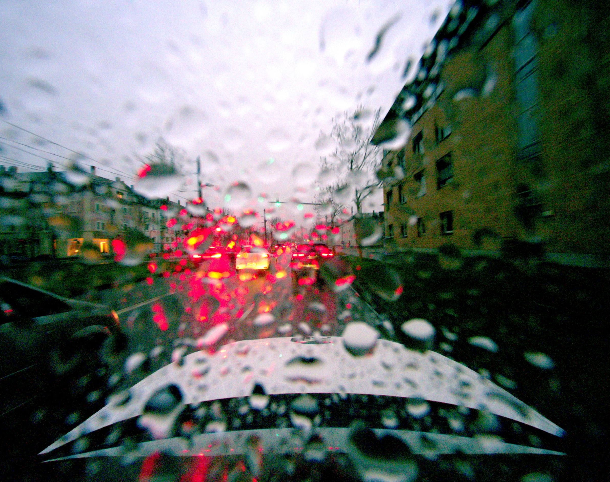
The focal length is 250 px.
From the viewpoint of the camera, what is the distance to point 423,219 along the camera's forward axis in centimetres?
2140

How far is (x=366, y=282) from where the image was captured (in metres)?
8.31

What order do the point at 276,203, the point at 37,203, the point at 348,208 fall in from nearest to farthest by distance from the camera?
the point at 276,203 → the point at 348,208 → the point at 37,203

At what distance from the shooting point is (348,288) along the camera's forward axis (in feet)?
30.7

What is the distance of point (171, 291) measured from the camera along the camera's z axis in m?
8.38

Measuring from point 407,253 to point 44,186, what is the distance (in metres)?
63.8

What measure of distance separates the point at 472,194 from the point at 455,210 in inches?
73.0

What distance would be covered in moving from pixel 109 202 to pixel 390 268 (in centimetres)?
6051

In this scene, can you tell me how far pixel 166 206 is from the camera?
603 inches

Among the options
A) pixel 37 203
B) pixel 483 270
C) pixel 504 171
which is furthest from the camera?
pixel 37 203

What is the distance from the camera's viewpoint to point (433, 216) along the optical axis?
18.6 meters

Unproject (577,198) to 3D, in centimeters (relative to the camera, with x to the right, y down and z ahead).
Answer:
(960, -147, 858)

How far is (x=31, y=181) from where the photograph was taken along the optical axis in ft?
155

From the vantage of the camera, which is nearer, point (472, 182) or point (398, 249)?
point (472, 182)

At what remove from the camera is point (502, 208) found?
12.0 metres

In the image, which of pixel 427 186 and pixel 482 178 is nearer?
pixel 482 178

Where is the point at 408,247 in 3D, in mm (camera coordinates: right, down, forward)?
(9872, 670, 23362)

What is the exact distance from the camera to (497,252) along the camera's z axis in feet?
40.4

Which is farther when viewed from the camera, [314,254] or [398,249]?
[398,249]

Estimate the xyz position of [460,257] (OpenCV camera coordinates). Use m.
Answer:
(9.38, 1.01, 14.80)

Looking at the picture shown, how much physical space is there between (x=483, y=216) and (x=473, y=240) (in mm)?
1548

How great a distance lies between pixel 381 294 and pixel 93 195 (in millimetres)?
59588

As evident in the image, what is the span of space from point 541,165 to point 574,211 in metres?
2.27
